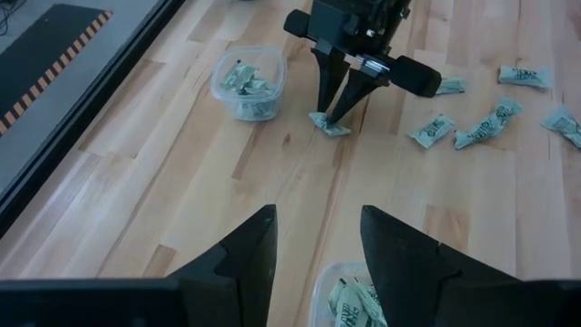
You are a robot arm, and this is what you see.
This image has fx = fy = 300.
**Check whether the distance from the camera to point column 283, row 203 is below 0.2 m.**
nope

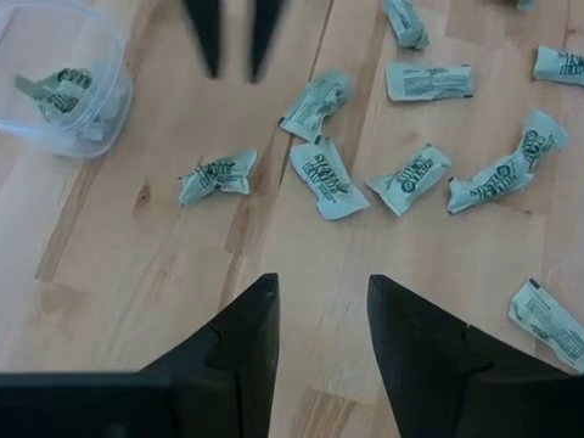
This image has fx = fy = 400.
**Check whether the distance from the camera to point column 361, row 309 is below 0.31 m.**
yep

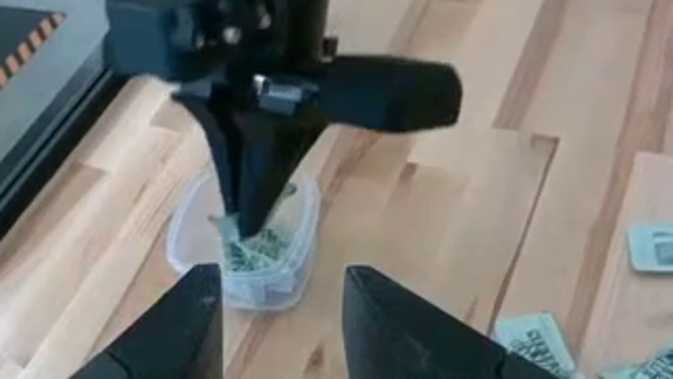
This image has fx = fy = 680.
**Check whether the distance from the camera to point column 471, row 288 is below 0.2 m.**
nope

